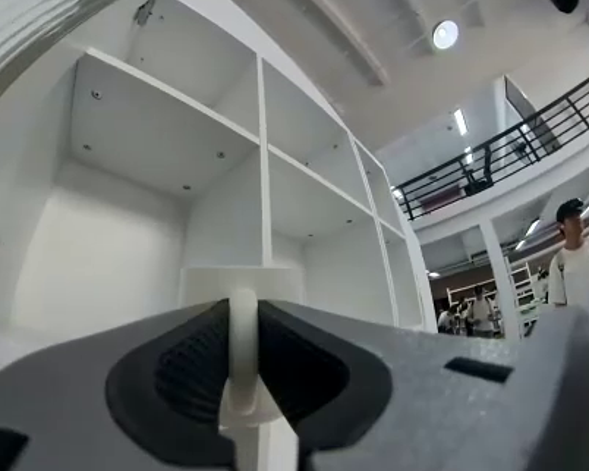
Prompt: Compare the spot at pixel column 138, row 214 with the spot at pixel column 235, row 131: which one is closer to the camera?
Response: I'd say the spot at pixel column 235, row 131.

Prompt: What is the depth value of the spot at pixel column 109, row 251?
Response: Roughly 0.291 m from the viewpoint.

Prompt: Find the depth of the spot at pixel column 443, row 209.
Response: The depth is 3.715 m.

Prompt: Depth of the spot at pixel column 391, row 69 from the viewer?
Response: Approximately 3.660 m.

